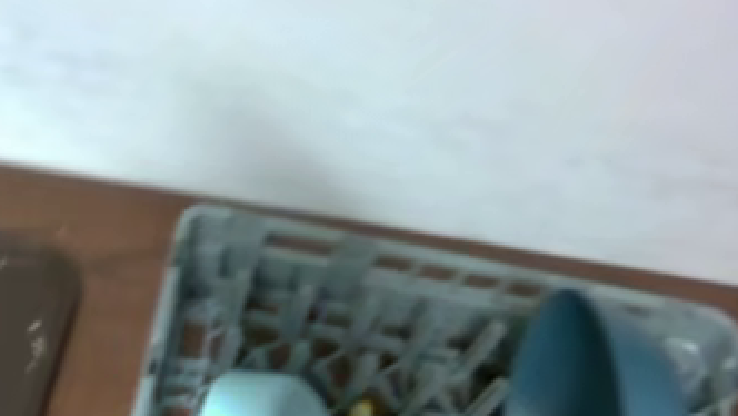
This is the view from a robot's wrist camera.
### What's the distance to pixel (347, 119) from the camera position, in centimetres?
approx. 65.3 centimetres

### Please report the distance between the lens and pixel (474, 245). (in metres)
approx. 0.782 metres

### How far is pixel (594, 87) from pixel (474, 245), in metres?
approx. 0.211 metres

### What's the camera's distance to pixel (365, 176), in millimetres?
approx. 709 millimetres

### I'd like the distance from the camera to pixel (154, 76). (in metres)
approx. 0.609 metres

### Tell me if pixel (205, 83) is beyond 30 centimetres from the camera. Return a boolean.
true

